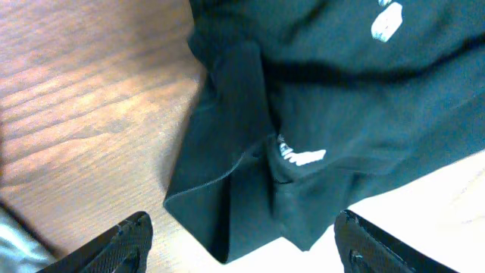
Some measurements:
### Side of the fabric @ (339, 110) with respect to the end effector: left or right?
1: left
2: right
2

### How far must I push the gripper forward so the fingertips line up with the fabric @ (339, 110)?
1: 0.189 metres
2: 0.105 metres
2

